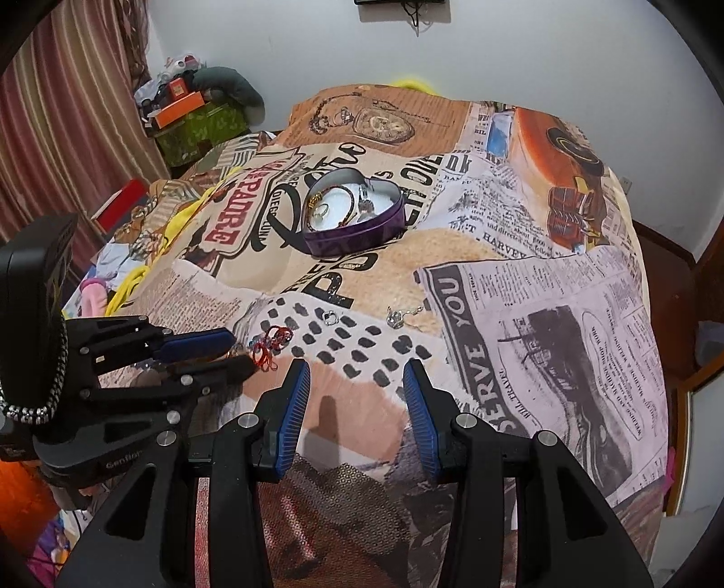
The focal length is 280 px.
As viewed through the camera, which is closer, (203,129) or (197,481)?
(197,481)

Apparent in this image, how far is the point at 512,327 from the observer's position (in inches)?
7.45

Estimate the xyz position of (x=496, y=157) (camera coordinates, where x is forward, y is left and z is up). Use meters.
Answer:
(0.377, -0.239, 0.235)

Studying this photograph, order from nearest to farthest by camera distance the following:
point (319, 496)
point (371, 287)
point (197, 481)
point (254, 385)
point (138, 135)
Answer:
point (197, 481), point (319, 496), point (254, 385), point (371, 287), point (138, 135)

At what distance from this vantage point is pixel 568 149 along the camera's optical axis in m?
0.390

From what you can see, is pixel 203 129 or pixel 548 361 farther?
pixel 203 129

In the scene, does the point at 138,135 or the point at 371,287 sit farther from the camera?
the point at 138,135

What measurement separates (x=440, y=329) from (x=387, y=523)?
0.120 meters

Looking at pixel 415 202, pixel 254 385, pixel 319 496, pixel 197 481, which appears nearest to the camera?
pixel 197 481

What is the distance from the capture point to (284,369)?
0.544ft

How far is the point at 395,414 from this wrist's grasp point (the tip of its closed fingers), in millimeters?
36

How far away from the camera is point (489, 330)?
7.18 inches

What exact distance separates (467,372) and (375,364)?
56mm

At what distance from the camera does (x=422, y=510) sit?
9.5 centimetres

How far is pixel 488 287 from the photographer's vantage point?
0.664ft

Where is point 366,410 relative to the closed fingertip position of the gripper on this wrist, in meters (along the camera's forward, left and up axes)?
(0.014, -0.007, -0.024)

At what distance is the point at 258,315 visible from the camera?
197mm

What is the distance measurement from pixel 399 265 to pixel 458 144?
0.394 meters

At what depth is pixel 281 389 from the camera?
95mm

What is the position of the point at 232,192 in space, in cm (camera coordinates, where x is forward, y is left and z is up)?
(34.0, 16.5, 14.6)

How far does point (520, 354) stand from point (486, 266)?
0.079 metres

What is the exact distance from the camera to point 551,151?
405 mm

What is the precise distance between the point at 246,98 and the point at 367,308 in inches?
66.56

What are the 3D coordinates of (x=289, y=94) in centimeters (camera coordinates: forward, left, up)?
(123.9, 35.1, 115.6)

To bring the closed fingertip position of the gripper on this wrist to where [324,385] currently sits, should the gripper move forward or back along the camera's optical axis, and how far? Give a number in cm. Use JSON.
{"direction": "forward", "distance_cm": 2.7}

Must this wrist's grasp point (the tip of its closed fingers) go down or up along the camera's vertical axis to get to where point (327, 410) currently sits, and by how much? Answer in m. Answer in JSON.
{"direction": "down", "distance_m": 0.024}

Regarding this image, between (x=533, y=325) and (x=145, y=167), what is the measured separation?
6.495 feet
